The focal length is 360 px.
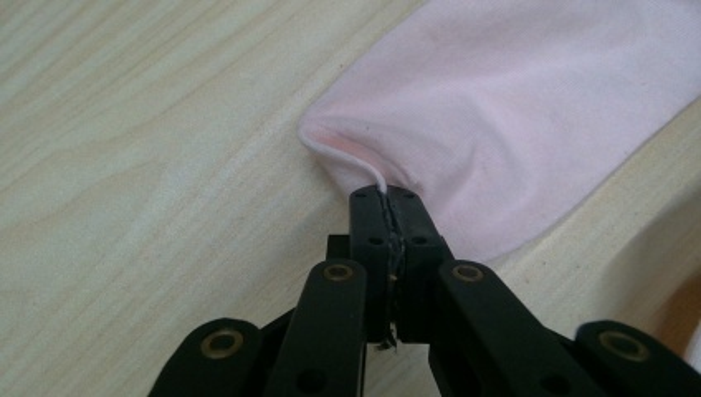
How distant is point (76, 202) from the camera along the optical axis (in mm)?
116

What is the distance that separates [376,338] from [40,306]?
0.107 m

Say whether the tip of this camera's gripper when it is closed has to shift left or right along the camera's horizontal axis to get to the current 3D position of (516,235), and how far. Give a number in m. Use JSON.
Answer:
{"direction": "right", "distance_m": 0.042}

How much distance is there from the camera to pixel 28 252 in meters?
0.114

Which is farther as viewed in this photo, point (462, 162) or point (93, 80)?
point (93, 80)

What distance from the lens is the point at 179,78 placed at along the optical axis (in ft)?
0.402

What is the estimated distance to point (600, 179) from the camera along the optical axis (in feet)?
0.379

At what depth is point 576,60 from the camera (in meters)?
0.121

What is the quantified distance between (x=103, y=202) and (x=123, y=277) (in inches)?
1.00

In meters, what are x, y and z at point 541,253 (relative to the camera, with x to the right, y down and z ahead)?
(0.060, 0.017, 0.112)

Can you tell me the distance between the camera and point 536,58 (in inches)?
4.18

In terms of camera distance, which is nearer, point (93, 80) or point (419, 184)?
point (419, 184)

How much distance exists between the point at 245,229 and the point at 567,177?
0.105m

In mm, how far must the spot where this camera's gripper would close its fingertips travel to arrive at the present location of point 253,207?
41

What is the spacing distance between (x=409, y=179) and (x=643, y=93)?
9.1 centimetres

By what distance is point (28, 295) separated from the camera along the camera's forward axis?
111 millimetres

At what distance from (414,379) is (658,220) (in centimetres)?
9.2

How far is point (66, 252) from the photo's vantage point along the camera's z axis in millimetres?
113

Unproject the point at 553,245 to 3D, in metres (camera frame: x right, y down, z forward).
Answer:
(0.064, 0.015, 0.112)

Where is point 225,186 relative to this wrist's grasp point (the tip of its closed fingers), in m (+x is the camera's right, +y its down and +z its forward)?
(-0.050, -0.012, 0.003)

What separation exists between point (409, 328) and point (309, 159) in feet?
0.199

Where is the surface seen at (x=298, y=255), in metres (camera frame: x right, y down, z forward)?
(-0.016, 0.018, 0.112)

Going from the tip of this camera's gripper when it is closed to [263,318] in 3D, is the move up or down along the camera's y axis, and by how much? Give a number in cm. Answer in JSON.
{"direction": "down", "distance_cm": 2.9}

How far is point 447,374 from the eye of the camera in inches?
2.73
